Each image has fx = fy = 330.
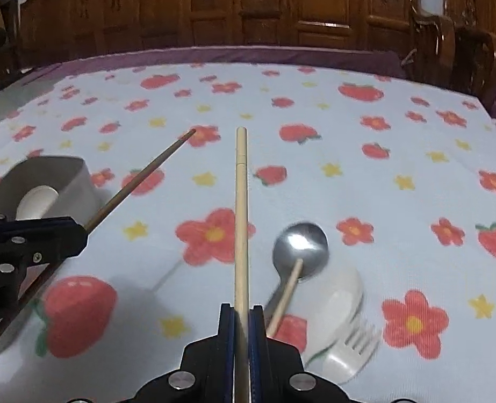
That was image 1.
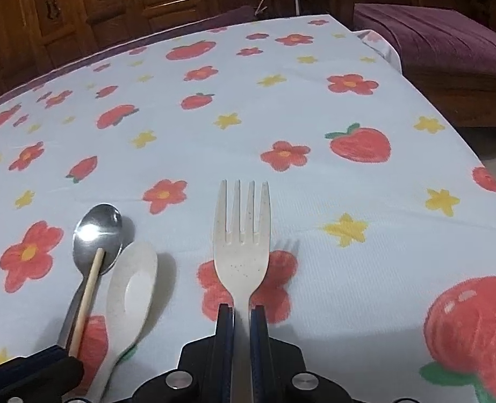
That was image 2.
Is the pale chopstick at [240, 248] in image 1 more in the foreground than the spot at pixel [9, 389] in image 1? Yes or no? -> yes
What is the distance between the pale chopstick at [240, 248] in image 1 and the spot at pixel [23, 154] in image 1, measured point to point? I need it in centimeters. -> roughly 50.2 centimeters
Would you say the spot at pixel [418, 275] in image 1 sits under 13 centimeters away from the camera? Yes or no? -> no
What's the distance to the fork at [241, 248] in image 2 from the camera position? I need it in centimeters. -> roughly 14.2 centimeters
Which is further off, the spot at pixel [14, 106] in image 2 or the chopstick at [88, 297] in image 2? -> the spot at pixel [14, 106] in image 2
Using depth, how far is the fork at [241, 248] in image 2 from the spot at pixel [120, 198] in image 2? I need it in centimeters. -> roughly 14.4 centimeters
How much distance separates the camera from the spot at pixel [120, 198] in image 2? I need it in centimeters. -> roughly 24.6 centimeters
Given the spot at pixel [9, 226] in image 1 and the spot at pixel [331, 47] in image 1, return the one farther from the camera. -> the spot at pixel [331, 47] in image 1
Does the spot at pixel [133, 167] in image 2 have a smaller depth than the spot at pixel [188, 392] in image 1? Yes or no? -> no
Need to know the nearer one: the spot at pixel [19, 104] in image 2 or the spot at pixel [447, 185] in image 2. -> the spot at pixel [447, 185] in image 2
